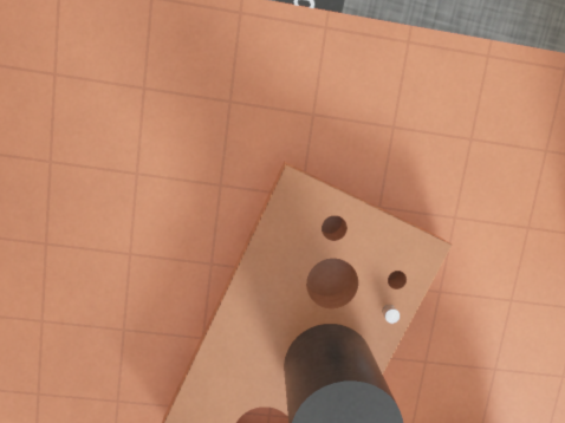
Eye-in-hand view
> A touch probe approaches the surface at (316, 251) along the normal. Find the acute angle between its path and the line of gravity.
Approximately 0 deg
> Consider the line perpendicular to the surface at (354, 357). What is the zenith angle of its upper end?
Approximately 90 deg
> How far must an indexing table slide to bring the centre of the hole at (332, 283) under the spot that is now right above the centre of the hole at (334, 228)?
Approximately 29mm
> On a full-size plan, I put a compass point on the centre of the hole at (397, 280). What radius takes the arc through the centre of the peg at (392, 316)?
Approximately 17mm
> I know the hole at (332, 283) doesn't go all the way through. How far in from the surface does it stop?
Approximately 22mm
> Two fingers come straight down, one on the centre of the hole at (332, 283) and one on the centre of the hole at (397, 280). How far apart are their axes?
Approximately 33mm
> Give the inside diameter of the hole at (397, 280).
Approximately 10mm
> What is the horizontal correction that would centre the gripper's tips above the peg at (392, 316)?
Approximately 55mm
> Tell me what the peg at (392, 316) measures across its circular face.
Approximately 7mm
